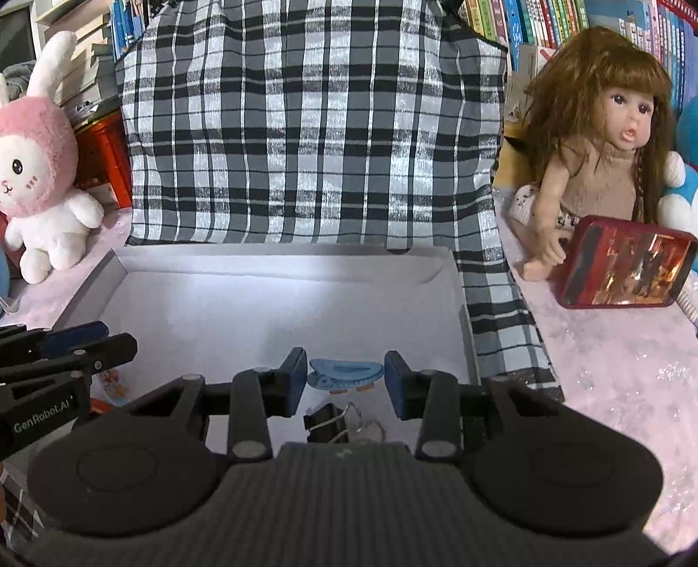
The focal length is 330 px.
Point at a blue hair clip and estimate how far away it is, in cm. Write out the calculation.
Position in the image: (345, 374)
Endpoints: (344, 390), (346, 360)
Size in pixels = √((346 − 344)² + (390 − 360)²) = 30 px
Actual size ≈ 1.3 cm
Distance from the camera = focal length × actual size / size in pixels = 330 × 1.3 / 30 = 14.3 cm
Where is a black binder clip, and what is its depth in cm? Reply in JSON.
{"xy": [330, 423], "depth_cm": 15.3}
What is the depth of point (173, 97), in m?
0.26
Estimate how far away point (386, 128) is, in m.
0.27
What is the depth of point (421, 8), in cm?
21.1
